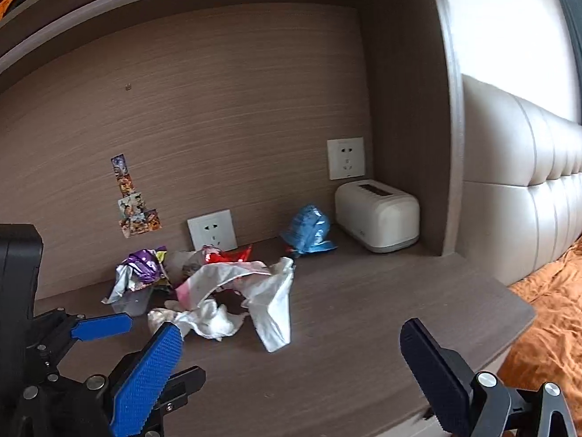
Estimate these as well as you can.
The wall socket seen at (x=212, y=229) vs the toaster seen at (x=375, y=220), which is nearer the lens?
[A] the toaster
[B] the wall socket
[A]
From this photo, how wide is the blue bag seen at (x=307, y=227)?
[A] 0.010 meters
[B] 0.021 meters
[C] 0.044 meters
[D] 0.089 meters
[D]
